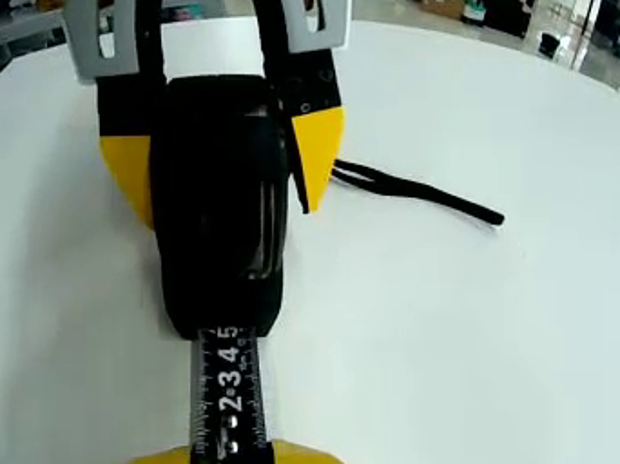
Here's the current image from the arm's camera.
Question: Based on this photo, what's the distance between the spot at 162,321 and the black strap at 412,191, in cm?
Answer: 15.4 cm.

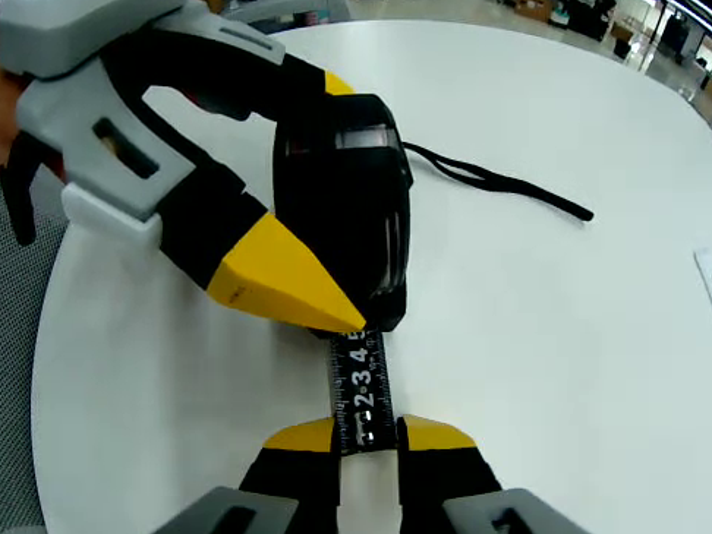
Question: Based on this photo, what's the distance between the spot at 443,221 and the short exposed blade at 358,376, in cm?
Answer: 10.0 cm.

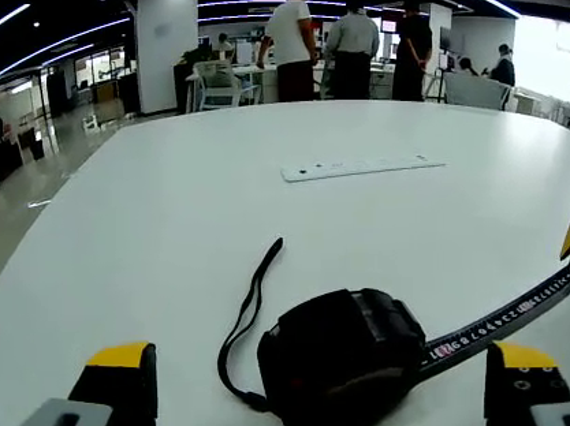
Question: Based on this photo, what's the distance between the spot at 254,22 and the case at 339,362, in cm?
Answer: 715.2 cm.

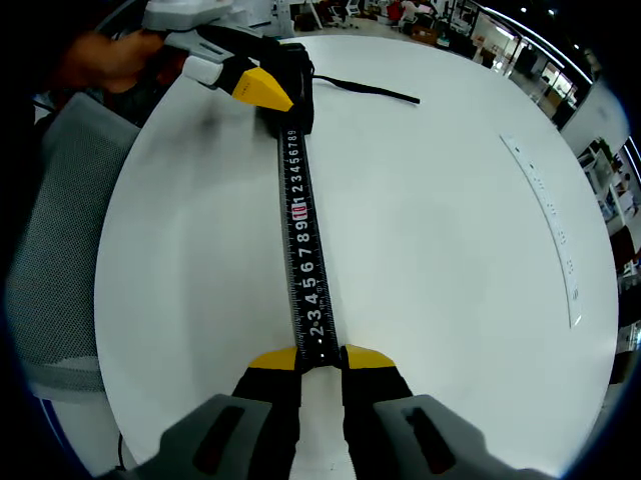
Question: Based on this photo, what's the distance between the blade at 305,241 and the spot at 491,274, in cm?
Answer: 15.6 cm.

